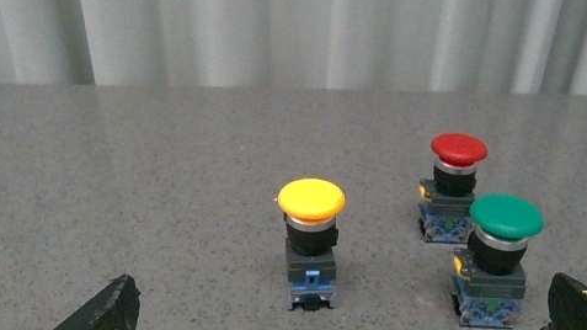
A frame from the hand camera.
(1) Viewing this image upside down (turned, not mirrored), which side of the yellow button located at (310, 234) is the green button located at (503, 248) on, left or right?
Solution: left
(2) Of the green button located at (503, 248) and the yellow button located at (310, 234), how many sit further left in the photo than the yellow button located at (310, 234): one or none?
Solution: none
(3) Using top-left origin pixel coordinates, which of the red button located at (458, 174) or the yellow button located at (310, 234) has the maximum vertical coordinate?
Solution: the yellow button
